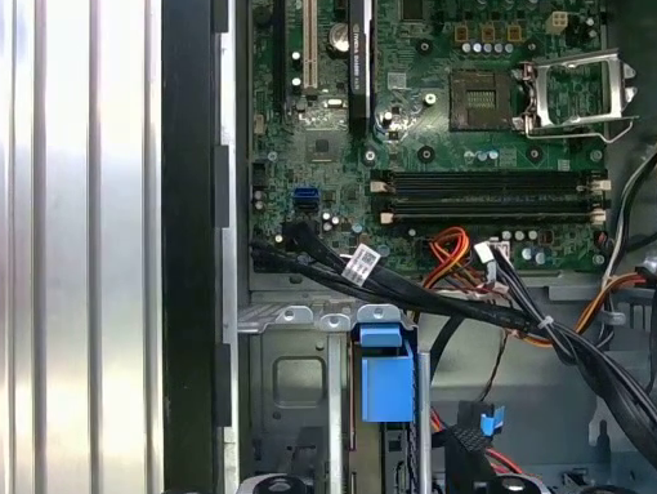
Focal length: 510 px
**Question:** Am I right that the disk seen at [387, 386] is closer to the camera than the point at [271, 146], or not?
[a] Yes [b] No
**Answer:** [a] Yes

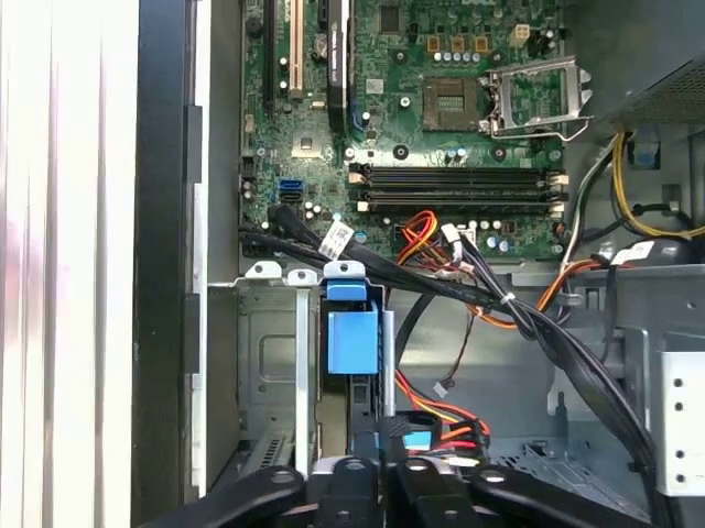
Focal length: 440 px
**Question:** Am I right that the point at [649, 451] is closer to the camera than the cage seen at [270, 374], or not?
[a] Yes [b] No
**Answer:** [a] Yes

